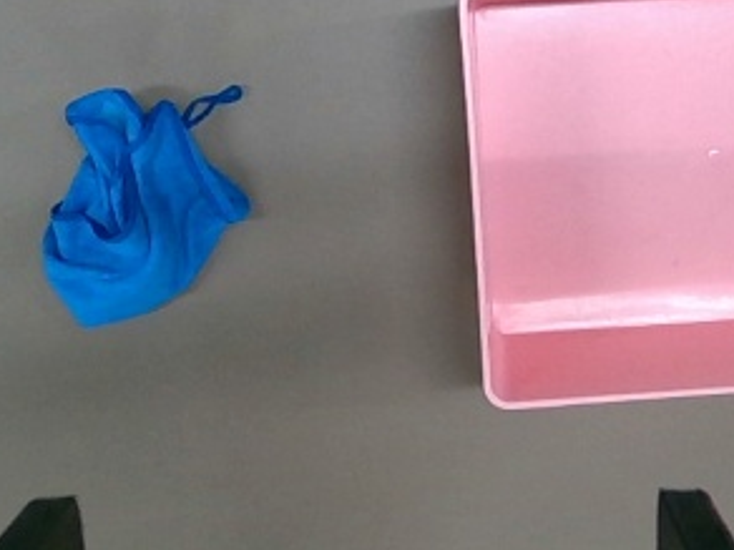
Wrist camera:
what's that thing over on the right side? It's a pink plastic tray or bin, partly out of frame.
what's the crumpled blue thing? It looks like a small fabric pouch with a drawstring loop.
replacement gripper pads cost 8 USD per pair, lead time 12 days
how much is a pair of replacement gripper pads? A pair costs 8 USD.
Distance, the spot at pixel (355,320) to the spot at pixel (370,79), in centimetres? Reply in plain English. Measured in 3D, the distance from the spot at pixel (355,320) to the spot at pixel (370,79) is 15.8 centimeters.
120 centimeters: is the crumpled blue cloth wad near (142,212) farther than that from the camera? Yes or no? no
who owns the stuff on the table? I can't tell who owns it from a photo.
